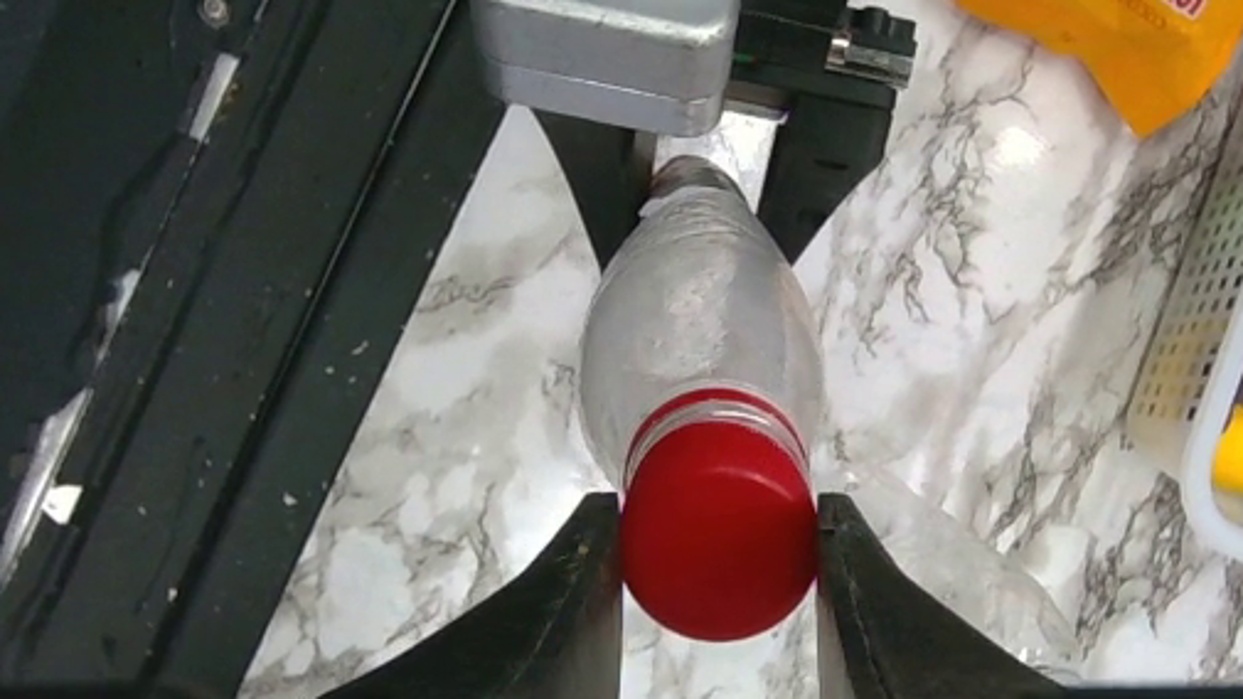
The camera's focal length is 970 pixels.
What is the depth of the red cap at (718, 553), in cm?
14.6
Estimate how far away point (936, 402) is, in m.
0.481
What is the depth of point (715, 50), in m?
0.149
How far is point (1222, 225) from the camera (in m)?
0.468
